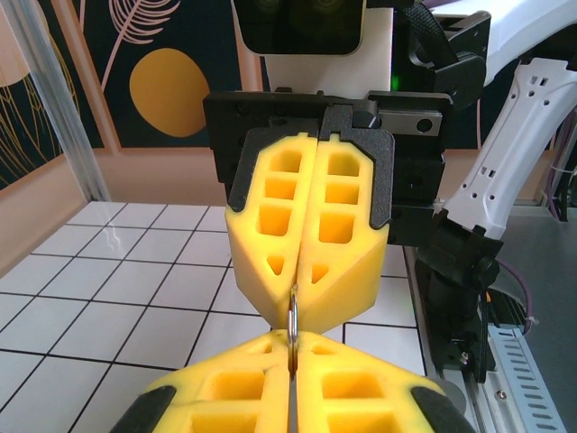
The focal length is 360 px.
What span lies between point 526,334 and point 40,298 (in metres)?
0.729

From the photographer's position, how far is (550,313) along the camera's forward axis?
0.491 m

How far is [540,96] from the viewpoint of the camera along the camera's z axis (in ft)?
1.187

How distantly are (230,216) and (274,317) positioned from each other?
0.034 meters

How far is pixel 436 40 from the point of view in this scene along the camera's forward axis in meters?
0.212

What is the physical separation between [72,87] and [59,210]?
0.894 ft

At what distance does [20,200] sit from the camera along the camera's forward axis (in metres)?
0.705

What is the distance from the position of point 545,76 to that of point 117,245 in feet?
2.301

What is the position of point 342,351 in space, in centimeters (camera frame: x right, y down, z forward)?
(1.2, 2.9, 7.8)

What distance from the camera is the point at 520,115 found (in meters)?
0.376

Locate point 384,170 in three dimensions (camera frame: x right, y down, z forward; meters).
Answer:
(0.032, -0.016, 0.116)

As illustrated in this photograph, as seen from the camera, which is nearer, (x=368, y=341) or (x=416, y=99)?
(x=416, y=99)

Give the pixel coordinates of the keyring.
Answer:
[293,312]

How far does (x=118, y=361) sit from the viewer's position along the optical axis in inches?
18.46

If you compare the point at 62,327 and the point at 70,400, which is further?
the point at 62,327

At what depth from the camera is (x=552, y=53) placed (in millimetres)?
357

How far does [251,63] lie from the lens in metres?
0.681

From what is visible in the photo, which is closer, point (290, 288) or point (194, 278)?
point (290, 288)
